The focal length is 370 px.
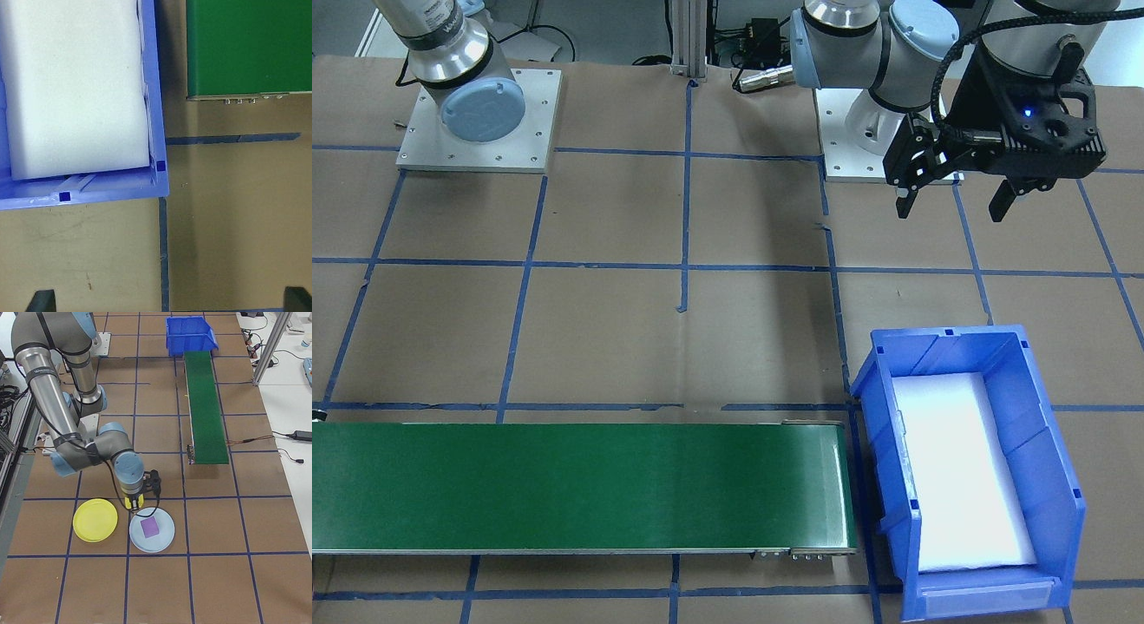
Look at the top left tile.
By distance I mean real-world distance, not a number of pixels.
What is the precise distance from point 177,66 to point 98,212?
18.5 cm

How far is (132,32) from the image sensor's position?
1.254 ft

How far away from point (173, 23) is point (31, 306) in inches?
13.61

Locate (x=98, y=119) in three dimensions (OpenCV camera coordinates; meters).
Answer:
(-0.060, -0.038, 0.384)

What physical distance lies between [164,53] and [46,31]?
125mm

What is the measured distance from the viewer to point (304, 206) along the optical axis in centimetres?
42.4

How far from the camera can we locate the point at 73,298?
0.428 m

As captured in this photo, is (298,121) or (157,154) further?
(298,121)

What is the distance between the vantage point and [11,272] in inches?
16.69

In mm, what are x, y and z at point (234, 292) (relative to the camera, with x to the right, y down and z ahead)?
(90, 159, 431)

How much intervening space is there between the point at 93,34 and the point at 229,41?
13.9 centimetres

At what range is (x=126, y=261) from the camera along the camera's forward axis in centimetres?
42.5

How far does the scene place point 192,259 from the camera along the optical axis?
42.7 cm

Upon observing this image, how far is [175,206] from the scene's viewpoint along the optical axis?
42.1cm

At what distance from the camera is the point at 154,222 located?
1.385 ft

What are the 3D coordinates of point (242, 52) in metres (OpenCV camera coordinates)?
(0.077, -0.092, 0.336)

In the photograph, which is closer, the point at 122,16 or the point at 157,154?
the point at 157,154

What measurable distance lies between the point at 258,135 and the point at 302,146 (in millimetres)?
49

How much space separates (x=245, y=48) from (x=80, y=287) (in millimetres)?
313

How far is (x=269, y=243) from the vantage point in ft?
1.401
